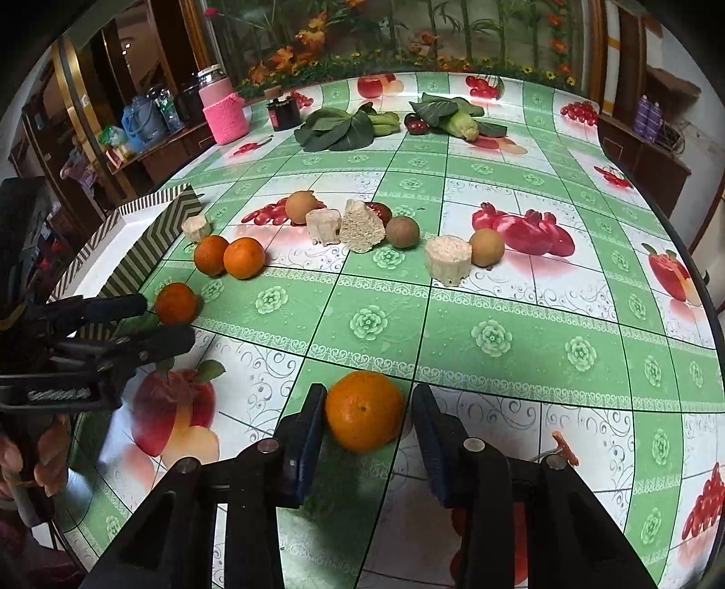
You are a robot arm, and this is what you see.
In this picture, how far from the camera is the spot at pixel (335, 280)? 18 centimeters
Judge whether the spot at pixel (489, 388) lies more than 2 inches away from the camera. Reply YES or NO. YES
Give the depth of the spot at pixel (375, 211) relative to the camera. 19 centimeters
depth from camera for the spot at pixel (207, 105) 37 centimeters
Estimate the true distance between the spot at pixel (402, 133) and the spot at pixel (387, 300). 30 centimeters
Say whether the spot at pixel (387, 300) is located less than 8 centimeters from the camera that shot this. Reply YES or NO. NO
